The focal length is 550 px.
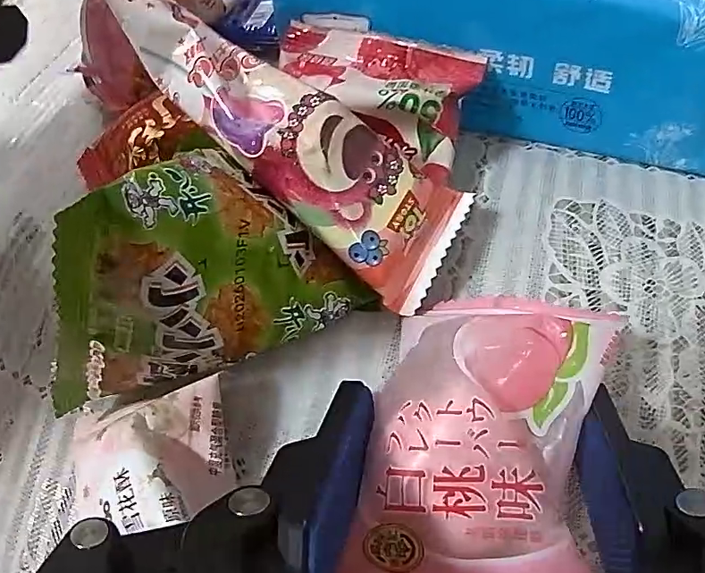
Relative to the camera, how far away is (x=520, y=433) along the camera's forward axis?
97mm

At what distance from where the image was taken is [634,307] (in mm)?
130

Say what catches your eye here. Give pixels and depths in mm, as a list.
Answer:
- red packet (141, 137): 166 mm
- blue plastic-wrapped tissue pack (534, 25): 134 mm
- pale pink peach-print snack packet (485, 459): 96 mm
- green crinkled snack packet (186, 275): 108 mm
- pink bear-print packet (320, 150): 127 mm

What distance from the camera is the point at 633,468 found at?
0.081m

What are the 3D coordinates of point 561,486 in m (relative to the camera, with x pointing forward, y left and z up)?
(0.093, -0.037, -0.038)

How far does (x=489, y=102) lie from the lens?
161 millimetres

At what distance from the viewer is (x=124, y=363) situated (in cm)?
11.1

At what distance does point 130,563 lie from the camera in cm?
7.5

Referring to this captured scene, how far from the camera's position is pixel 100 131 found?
209 millimetres

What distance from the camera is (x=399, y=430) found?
10.5 cm

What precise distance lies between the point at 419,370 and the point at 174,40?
0.104 metres

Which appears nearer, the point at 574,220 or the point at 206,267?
the point at 206,267

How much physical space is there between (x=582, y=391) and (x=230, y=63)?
4.47 inches

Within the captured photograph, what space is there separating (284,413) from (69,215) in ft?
0.228

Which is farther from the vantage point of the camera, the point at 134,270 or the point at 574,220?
the point at 574,220

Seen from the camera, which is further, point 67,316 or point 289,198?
point 289,198

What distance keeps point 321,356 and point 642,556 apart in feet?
0.297

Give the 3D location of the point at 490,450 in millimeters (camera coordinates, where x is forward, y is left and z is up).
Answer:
(97, -25, -31)
